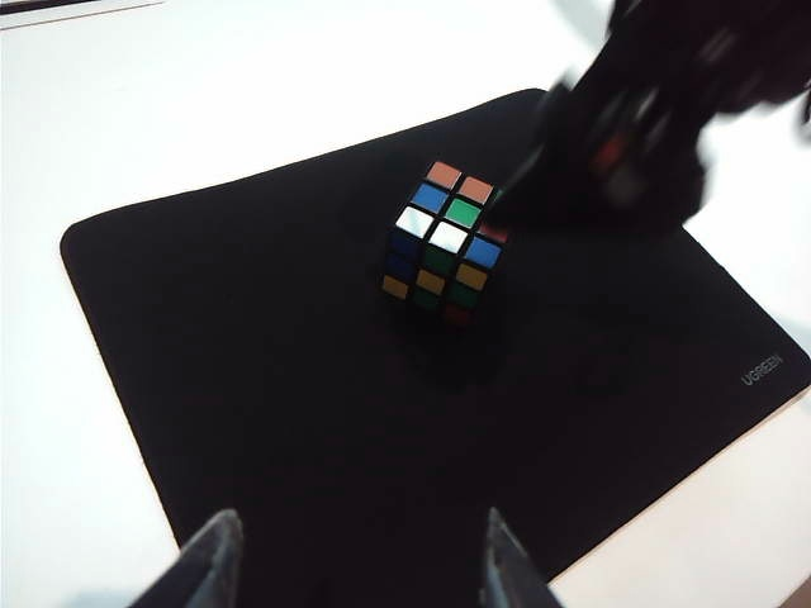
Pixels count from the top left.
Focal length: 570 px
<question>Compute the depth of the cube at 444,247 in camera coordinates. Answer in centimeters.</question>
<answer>About 28.6 centimetres.</answer>
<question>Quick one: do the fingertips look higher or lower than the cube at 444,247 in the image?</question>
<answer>Lower.</answer>
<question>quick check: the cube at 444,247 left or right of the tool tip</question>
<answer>Right.</answer>
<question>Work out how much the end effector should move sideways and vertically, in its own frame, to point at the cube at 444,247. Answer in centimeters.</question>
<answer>2.1 centimetres right, then 3.4 centimetres down.</answer>
